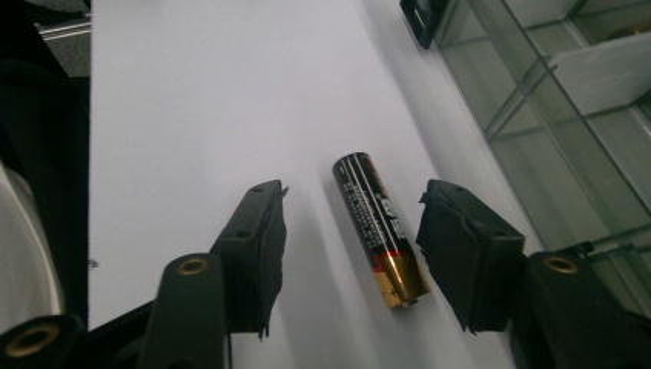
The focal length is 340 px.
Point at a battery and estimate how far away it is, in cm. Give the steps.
Location: (380, 231)
Endpoints: (348, 154), (411, 305)
Apparent span = √((411 − 348)² + (305 − 154)²) = 164 px
Actual span ≈ 5.0 cm
Distance = focal length × actual span ÷ apparent span = 340 × 5.0 ÷ 164 = 10.4 cm
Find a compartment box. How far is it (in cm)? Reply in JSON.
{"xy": [553, 131], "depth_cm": 8.9}
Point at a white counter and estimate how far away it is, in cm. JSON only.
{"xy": [200, 116], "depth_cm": 13.4}
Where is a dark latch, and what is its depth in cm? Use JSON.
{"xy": [421, 17], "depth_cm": 13.3}
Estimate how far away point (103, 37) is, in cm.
15.1
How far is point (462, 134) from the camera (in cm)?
13.0
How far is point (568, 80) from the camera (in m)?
0.10
